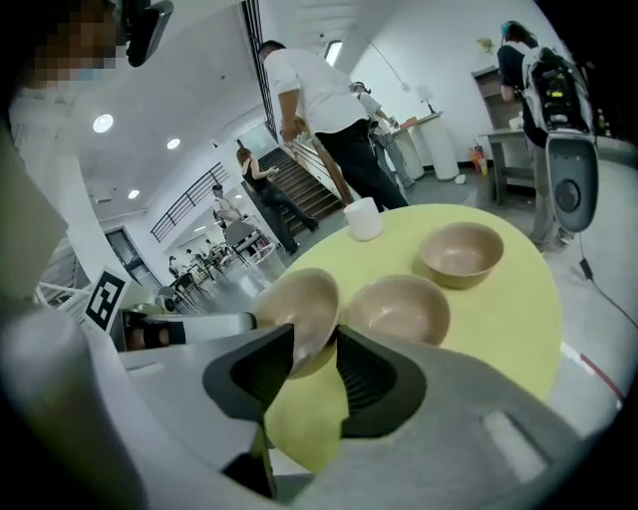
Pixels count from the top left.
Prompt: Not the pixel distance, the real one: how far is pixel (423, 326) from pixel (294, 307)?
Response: roughly 147 millimetres

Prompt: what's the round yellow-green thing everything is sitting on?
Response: It's a round table.

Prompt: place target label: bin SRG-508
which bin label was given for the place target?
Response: The place target is bin SRG-508.

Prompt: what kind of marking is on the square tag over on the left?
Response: black and white blocky marker pattern

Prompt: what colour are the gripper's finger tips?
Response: black

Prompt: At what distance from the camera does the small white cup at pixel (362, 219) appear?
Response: Depth: 348 millimetres.

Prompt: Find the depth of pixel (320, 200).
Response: The depth is 2796 millimetres.

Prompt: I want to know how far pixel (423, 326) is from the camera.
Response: Around 139 millimetres.

